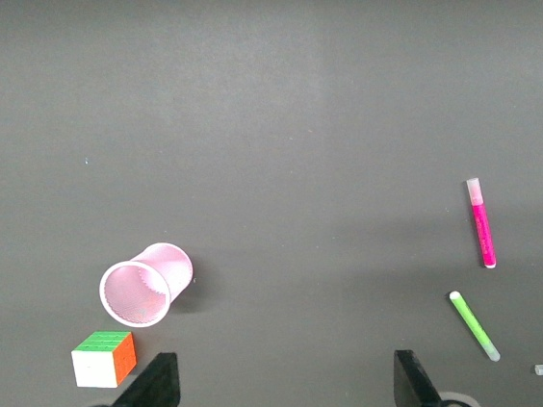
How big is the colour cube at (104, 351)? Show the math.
Actual size ≈ 8.4 cm
Edges: (104, 331), (104, 387)
Apparent size = 387 − 331 = 56 px
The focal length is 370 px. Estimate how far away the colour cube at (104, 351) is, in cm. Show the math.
Depth = focal length × actual size ÷ apparent size = 370 × 8.4 ÷ 56 = 55.5 cm
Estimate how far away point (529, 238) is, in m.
0.525
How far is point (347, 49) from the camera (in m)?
0.473
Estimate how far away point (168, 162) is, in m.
0.520
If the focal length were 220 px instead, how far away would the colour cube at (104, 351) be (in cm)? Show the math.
Depth = focal length × actual size ÷ apparent size = 220 × 8.4 ÷ 56 = 33.0 cm
